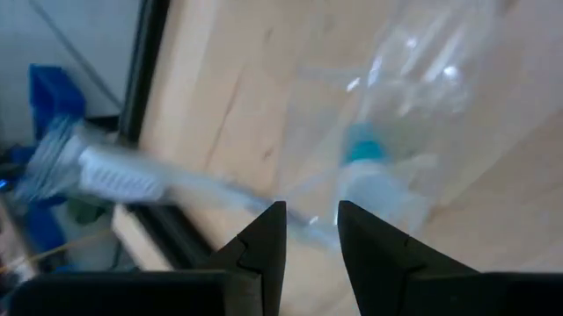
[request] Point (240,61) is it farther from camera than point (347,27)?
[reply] Yes
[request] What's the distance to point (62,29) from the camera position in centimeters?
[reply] 240.7 centimeters
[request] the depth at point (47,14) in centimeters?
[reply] 251.3 centimeters
